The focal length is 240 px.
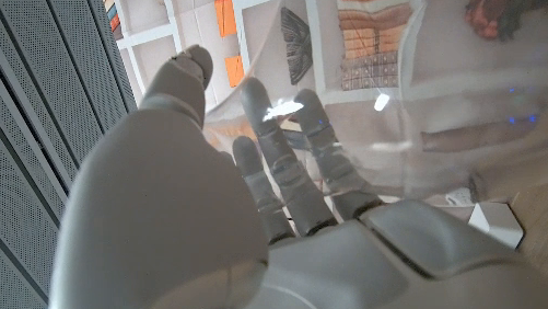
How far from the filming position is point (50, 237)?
1.024 m

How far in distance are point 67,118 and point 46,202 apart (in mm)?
373

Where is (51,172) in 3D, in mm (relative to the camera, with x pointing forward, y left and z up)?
(1025, 1041, -76)

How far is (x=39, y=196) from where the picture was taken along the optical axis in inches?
38.60

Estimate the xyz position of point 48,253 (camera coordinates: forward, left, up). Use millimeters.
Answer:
(1016, 1077, -433)

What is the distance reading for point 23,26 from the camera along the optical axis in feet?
3.020

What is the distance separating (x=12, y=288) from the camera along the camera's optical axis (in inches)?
35.06

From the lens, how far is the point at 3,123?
0.868 metres

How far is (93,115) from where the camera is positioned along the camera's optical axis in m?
1.188

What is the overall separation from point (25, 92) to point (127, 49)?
0.748 meters

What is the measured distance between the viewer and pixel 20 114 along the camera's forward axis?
0.913 meters

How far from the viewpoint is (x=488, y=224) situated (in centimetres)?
46.8

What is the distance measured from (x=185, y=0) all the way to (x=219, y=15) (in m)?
0.081

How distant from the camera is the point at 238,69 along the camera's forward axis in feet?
1.741

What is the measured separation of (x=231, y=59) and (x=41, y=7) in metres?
1.070

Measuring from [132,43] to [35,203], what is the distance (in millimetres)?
933

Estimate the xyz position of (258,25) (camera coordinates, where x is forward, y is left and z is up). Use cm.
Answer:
(48.6, 3.3, 22.4)

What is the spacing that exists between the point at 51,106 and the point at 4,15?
32.9 centimetres
